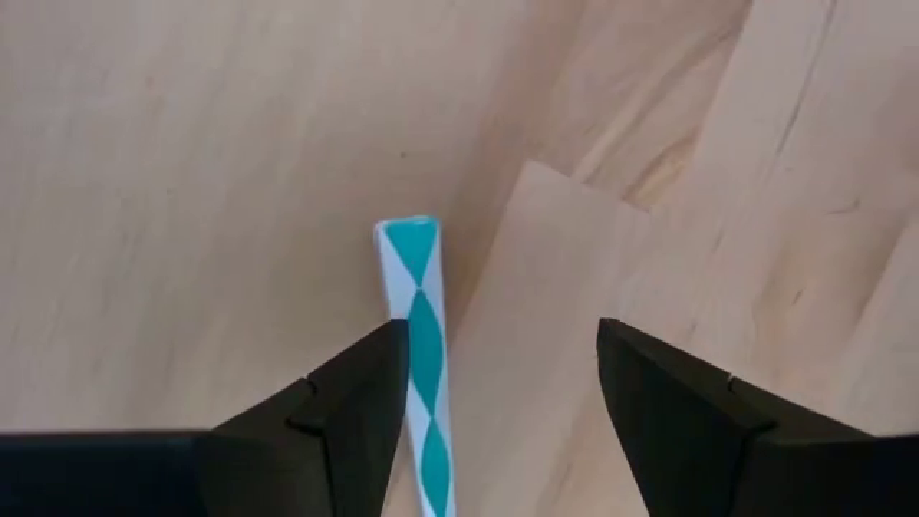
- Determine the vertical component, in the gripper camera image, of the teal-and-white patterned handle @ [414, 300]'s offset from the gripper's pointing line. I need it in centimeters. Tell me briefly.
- About 0.6 cm up.
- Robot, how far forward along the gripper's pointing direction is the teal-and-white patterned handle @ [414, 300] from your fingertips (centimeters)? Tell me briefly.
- Around 1.1 cm forward.
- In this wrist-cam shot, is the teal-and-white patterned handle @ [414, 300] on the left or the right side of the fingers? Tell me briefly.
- Confirmed: left.
